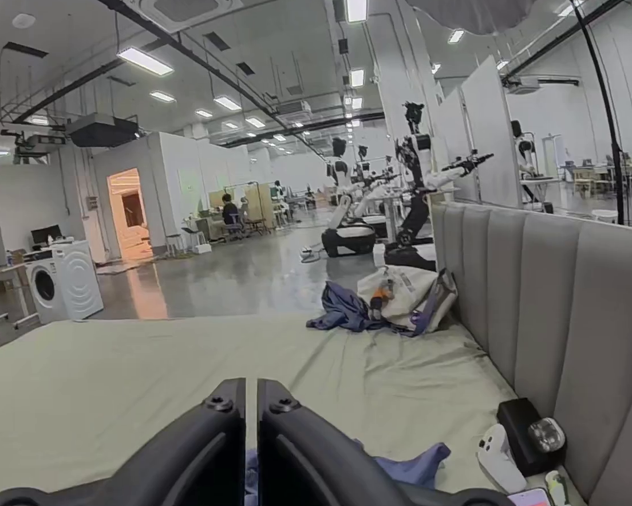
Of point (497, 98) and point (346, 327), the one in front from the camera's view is point (346, 327).
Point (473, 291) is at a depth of 31.9 in.
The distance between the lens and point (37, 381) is 29.7 in.
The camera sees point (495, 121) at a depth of 94.7 in.
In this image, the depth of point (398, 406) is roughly 24.5 in.
